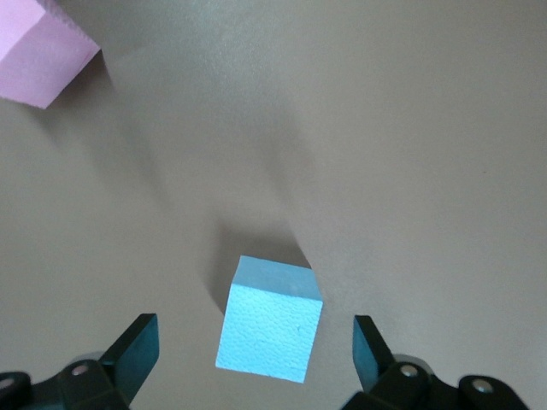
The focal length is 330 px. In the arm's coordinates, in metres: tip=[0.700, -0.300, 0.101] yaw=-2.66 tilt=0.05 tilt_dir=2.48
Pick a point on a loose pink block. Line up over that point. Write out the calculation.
Loose pink block: pixel (38, 51)
Spot straight below the gripper: (258, 298)
Offset right in the picture ≈ -0.131 m
Offset up in the picture ≈ 0.155 m
Picture right, in the arm's axes = (cos(yaw), sin(yaw)) = (cos(-2.66), sin(-2.66)) = (-0.886, -0.463)
Picture up, in the arm's axes = (-sin(yaw), cos(yaw)) = (0.463, -0.886)
Move = offset right · picture right + offset up · picture up = -0.131 · (-0.886, -0.463) + 0.155 · (0.463, -0.886) = (0.188, -0.077) m
Target = tip + move = (0.700, -0.300) + (0.188, -0.077) = (0.888, -0.377) m
Length of the move = √(0.188² + (-0.077)²) = 0.203 m
Lined up already (within 0.02 m)? 0.203 ≥ 0.02, so no
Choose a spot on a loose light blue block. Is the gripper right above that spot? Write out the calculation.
Loose light blue block: pixel (269, 328)
Spot straight below the gripper: (258, 298)
Offset right in the picture ≈ 0.006 m
Offset up in the picture ≈ -0.020 m
Picture right, in the arm's axes = (cos(yaw), sin(yaw)) = (cos(-2.66), sin(-2.66)) = (-0.886, -0.463)
Picture up, in the arm's axes = (-sin(yaw), cos(yaw)) = (0.463, -0.886)
Move = offset right · picture right + offset up · picture up = 0.006 · (-0.886, -0.463) + (-0.020) · (0.463, -0.886) = (-0.015, 0.015) m
Target = tip + move = (0.700, -0.300) + (-0.015, 0.015) = (0.685, -0.285) m
Length of the move = √((-0.015)² + 0.015²) = 0.021 m
Lined up (within 0.02 m)? 0.021 ≥ 0.02, so no
